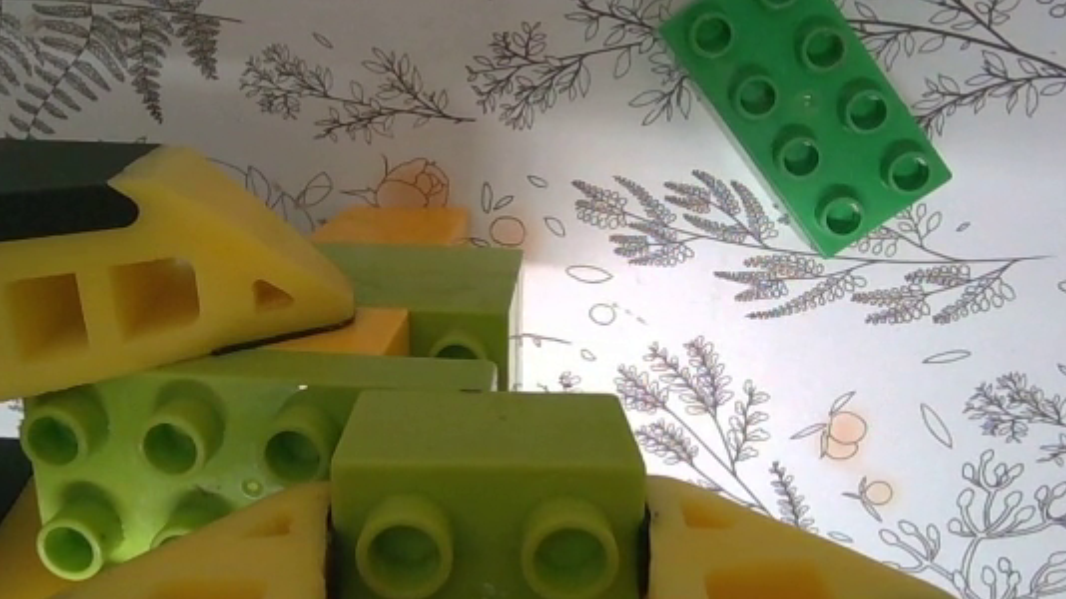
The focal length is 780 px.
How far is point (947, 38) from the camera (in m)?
0.176
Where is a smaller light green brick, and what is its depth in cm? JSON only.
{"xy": [484, 518], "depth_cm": 8.0}
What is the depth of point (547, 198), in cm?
19.5
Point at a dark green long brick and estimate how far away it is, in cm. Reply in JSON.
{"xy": [807, 108], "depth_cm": 16.4}
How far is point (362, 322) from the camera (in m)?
0.116
